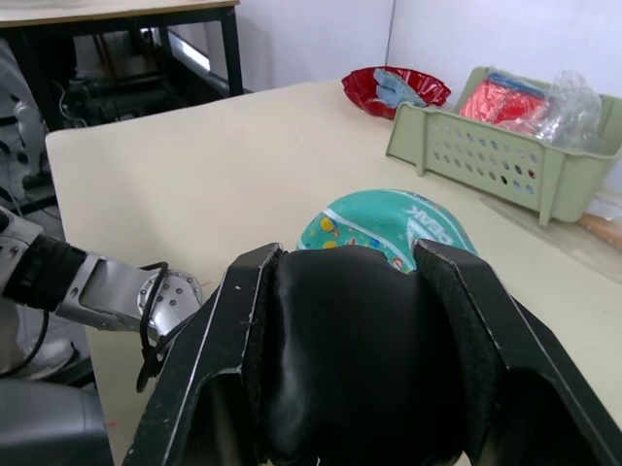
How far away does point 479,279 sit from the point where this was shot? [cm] 7.1 cm
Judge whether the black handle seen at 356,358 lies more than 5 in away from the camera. nope
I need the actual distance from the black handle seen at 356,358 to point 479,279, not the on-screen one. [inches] 1.1 in
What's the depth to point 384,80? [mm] 841 mm
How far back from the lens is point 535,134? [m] 0.528 m
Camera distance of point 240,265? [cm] 8.1 cm
